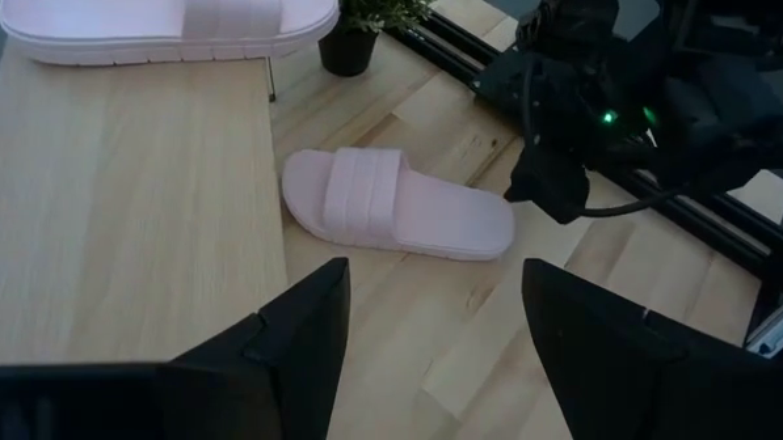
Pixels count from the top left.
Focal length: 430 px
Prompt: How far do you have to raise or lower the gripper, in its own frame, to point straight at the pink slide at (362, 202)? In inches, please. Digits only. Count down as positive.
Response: 3.2

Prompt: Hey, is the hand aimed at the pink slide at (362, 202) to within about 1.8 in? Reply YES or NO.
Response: NO

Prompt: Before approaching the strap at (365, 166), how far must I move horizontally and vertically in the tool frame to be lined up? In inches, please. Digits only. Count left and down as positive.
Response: [1.8, 2.1]

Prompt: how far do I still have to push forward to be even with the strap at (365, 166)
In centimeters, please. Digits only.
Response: 32.7

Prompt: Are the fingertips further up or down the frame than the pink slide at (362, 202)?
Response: down

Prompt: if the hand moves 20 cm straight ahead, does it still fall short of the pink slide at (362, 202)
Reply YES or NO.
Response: YES

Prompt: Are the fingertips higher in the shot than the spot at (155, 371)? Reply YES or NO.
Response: YES

